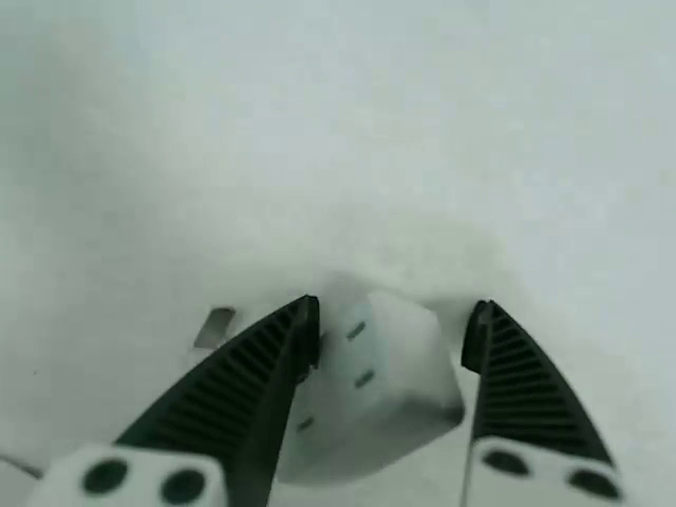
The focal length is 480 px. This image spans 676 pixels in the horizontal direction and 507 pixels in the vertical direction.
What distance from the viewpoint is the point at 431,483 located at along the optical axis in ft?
0.513

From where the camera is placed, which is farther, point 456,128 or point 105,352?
point 105,352

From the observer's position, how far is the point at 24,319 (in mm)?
151

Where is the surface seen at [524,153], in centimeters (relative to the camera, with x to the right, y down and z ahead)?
(4.4, -2.1, 11.0)

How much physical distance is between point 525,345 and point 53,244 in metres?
0.129

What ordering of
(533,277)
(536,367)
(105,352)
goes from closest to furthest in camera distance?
(536,367), (533,277), (105,352)

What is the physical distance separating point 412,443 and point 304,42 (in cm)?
9.6

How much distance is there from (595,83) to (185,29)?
90mm

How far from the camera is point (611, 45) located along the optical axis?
0.326 feet

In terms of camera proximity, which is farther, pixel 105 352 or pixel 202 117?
pixel 105 352

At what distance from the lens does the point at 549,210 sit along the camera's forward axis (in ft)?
0.377

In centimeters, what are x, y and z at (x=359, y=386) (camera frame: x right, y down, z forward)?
(0.6, 3.3, 11.2)

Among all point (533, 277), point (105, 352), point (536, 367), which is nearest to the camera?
point (536, 367)

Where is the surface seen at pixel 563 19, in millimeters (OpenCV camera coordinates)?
(47, -46, 98)

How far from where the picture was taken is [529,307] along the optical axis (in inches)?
4.98

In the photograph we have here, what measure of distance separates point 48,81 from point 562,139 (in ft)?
0.398

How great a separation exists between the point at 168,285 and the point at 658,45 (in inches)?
5.22

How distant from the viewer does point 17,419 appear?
0.168m

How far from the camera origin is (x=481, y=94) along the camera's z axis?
0.106 m

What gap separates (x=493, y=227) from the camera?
0.389 ft

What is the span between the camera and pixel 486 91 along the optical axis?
0.346 feet

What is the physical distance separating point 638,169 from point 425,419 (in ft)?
0.245
